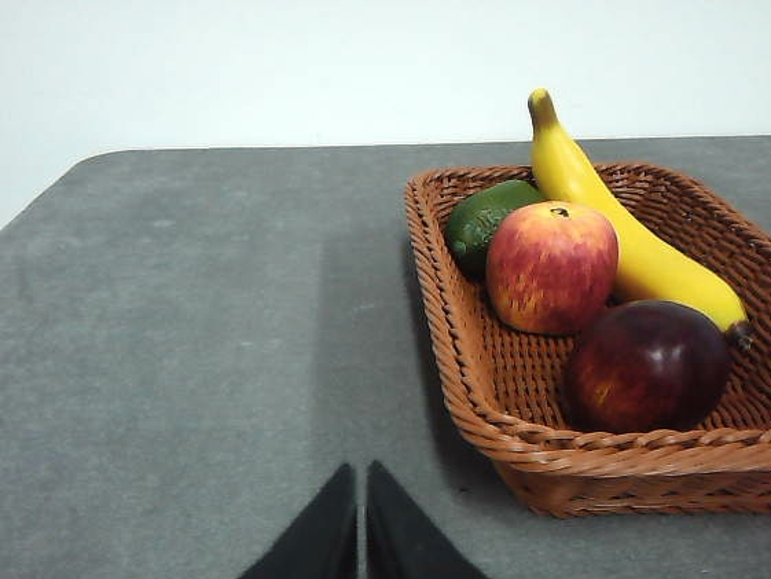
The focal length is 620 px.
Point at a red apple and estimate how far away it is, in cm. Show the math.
Position in the image: (551, 257)
Edge pixels: (552, 201), (552, 333)
Apparent size = 333 - 201 = 132 px
Actual size ≈ 7.2 cm
Depth = focal length · actual size / apparent size = 620 · 7.2 / 132 = 33.8 cm
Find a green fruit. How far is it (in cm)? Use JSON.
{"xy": [476, 219], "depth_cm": 38.5}
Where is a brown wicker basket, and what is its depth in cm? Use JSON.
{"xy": [729, 464], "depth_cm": 20.5}
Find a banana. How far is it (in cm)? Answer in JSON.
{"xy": [652, 268], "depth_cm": 34.4}
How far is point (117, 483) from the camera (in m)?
0.276
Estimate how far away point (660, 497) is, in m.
0.243
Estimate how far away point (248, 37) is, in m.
0.635
